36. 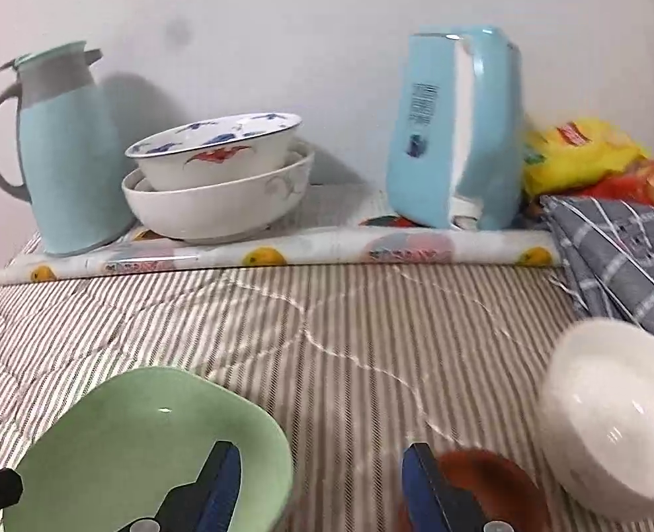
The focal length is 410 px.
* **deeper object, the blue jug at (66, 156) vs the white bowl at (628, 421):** blue jug
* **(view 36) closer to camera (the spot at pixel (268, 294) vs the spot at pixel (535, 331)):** spot at pixel (535, 331)
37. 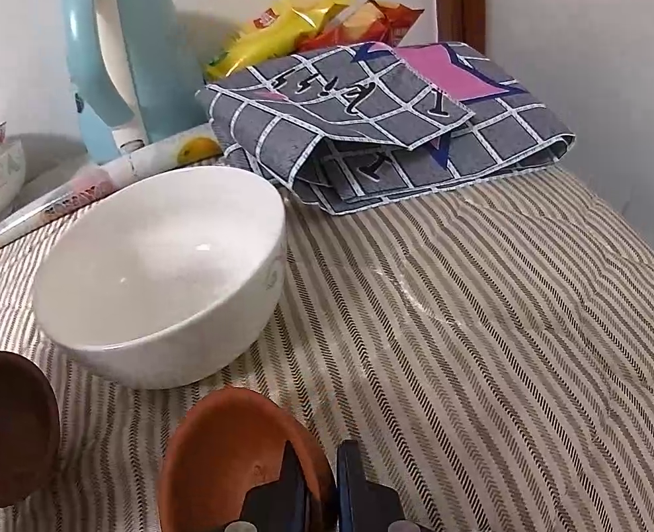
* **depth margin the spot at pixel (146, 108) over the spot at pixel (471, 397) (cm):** 18.4
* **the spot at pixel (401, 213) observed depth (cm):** 26.1
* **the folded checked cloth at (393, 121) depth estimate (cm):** 29.8
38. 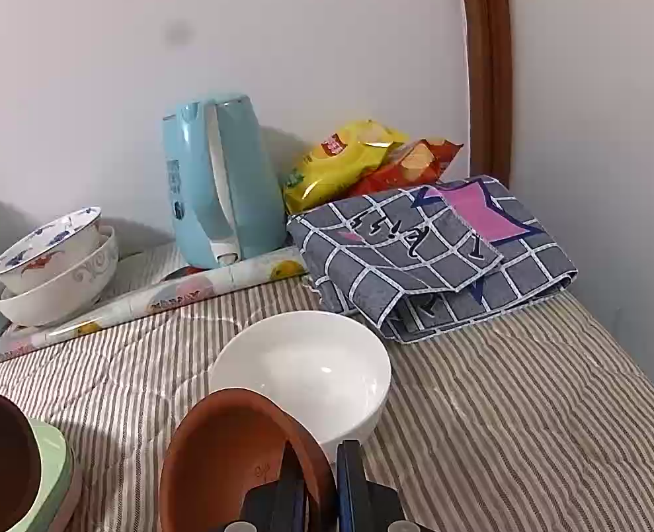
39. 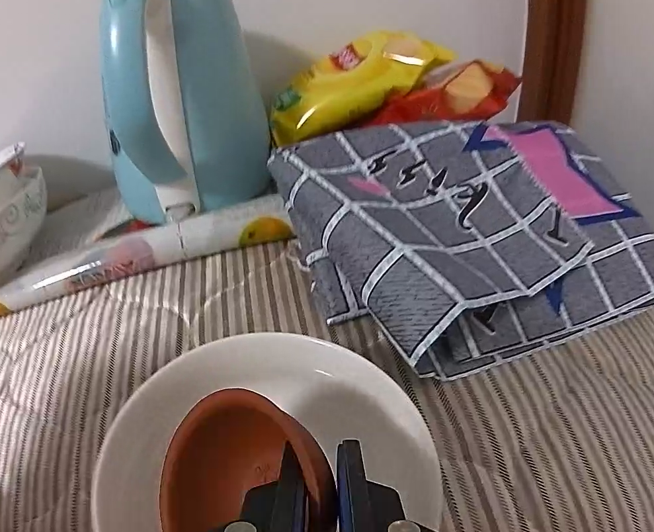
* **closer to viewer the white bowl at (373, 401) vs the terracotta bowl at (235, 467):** terracotta bowl
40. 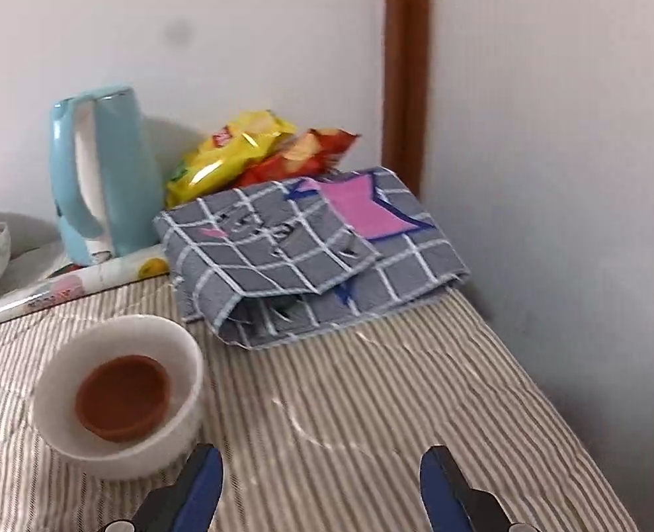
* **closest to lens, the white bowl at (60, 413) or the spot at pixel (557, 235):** white bowl at (60, 413)
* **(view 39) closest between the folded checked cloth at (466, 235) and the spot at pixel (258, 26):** folded checked cloth at (466, 235)
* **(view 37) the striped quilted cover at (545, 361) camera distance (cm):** 16.9
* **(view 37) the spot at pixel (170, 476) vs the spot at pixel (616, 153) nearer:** spot at pixel (170, 476)
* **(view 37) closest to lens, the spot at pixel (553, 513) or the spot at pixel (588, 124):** spot at pixel (553, 513)
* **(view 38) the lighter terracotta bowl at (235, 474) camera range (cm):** 11.6
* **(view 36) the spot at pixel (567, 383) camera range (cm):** 19.4
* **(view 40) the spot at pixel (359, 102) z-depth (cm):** 61.7
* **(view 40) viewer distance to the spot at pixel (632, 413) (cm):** 30.5
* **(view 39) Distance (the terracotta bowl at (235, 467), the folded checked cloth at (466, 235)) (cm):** 19.2
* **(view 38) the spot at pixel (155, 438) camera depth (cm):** 29.0
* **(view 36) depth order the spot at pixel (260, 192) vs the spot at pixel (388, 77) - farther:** spot at pixel (388, 77)
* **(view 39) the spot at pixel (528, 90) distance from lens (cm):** 47.1
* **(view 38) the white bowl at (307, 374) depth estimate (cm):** 30.3
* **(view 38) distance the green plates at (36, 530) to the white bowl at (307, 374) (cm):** 24.1
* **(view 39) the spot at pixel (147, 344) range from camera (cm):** 24.0
